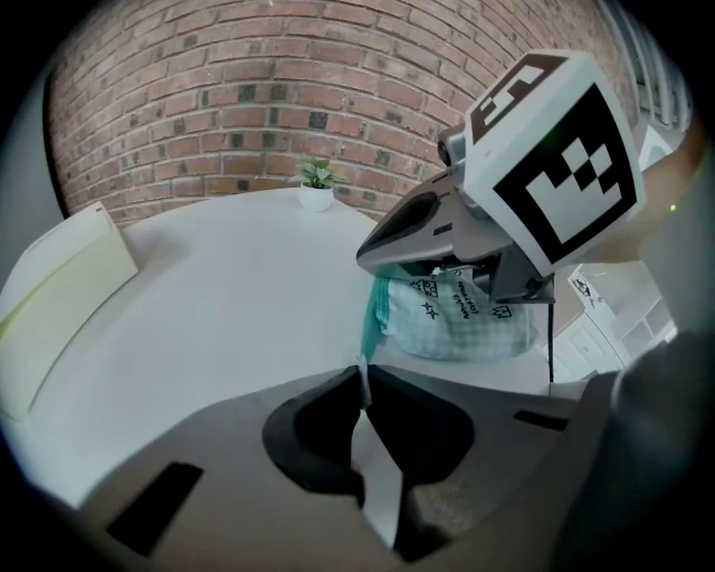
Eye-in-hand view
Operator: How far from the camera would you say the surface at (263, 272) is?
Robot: 155mm
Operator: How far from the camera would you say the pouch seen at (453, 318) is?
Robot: 131mm
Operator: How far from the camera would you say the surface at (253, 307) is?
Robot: 125mm
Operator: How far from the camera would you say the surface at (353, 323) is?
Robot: 139mm
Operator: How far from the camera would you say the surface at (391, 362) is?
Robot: 123mm
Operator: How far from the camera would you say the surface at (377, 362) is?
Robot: 124mm
